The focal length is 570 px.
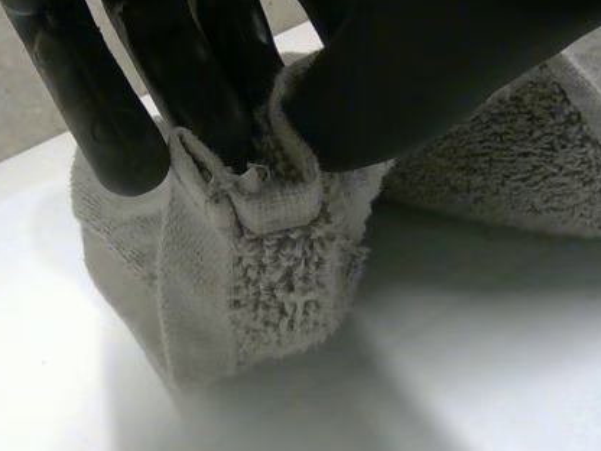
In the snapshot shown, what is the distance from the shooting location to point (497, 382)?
16.7 cm

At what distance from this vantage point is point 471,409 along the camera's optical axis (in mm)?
163

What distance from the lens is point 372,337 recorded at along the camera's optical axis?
0.196 m

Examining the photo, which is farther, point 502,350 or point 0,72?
point 0,72

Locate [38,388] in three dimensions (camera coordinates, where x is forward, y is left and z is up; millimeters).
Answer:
(243, 112, -69)

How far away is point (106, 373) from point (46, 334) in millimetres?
65

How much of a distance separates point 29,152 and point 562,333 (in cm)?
59.8

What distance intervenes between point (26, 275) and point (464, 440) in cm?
29.4

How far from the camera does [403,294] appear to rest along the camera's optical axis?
0.682 feet

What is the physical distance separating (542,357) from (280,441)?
81 millimetres

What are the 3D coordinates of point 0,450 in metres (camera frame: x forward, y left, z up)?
(0.219, 0.115, -0.086)

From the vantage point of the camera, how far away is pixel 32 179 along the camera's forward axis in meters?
0.537

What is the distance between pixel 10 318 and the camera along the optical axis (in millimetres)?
309

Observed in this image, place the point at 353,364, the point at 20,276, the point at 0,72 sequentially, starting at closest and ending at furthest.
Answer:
the point at 353,364, the point at 20,276, the point at 0,72

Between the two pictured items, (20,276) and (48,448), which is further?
(20,276)

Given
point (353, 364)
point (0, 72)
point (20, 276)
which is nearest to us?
point (353, 364)

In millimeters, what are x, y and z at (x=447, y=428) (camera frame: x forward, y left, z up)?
(160, -40, -55)

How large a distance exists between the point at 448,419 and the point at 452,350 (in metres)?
0.025

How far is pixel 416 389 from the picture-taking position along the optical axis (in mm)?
174

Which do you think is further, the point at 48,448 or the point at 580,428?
the point at 48,448

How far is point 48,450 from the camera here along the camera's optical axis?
0.685 feet

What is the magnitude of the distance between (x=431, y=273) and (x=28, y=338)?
7.93 inches

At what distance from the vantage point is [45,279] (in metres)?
0.339
